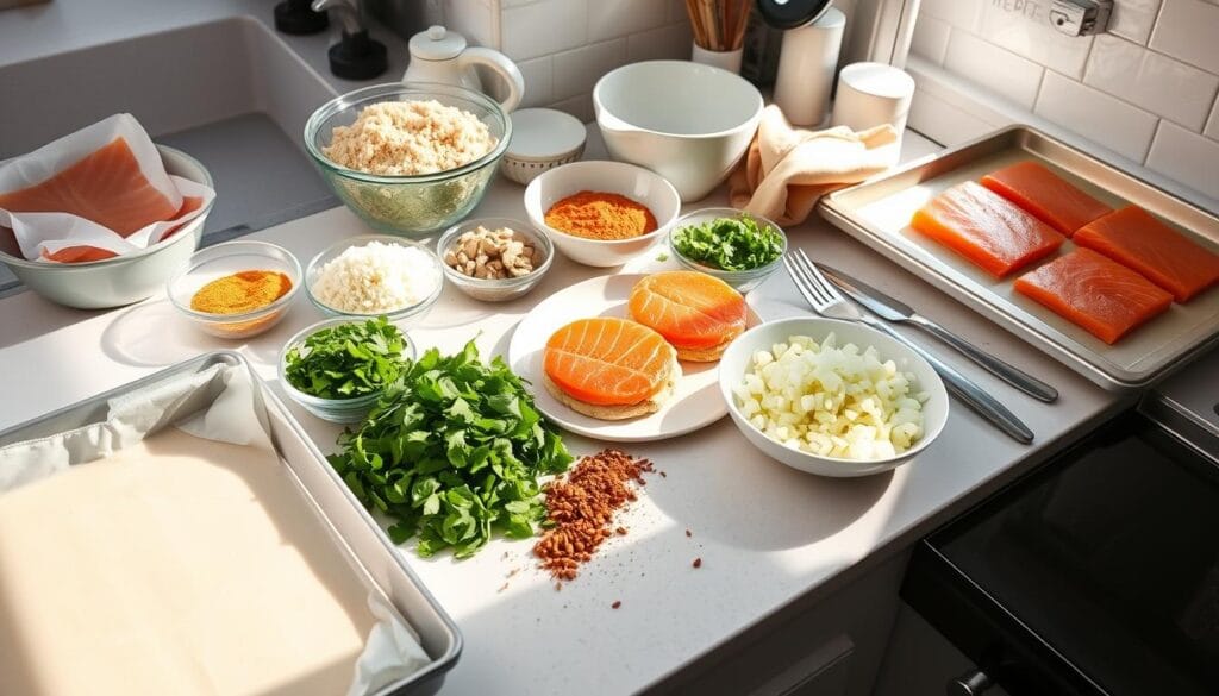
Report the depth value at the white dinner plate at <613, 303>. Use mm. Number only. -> 1248
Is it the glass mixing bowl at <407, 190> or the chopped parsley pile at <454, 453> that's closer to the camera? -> chopped parsley pile
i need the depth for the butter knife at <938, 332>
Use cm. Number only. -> 122.9
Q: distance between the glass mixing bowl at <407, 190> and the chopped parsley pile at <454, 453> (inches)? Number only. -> 11.5
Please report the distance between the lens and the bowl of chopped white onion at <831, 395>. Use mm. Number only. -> 1100
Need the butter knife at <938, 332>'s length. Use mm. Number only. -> 221
